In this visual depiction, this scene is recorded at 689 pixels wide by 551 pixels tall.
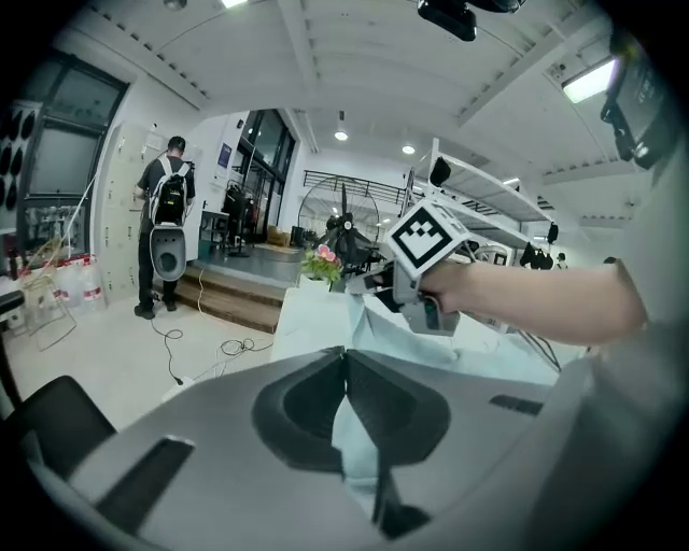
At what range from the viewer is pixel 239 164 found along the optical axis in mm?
3298

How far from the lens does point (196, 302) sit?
1292 millimetres

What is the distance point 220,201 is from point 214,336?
2862mm

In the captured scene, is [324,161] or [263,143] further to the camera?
[324,161]

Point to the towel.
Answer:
[357, 442]

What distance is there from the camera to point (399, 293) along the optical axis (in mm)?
188

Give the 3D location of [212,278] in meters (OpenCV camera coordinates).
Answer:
(-1.625, 0.078, 1.699)

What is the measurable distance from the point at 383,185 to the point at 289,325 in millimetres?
7527

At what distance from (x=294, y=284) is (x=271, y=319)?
667 mm

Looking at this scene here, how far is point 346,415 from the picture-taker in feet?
0.481

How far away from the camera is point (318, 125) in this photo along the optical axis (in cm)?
486.5

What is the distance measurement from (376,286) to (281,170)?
690.8 cm

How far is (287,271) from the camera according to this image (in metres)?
2.547

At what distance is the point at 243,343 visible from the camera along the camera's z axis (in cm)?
111.5

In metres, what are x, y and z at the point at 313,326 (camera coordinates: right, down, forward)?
(-0.062, 0.113, 0.324)

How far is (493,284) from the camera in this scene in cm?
14.2

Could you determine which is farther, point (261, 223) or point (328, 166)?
point (328, 166)

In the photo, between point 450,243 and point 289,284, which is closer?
point 450,243
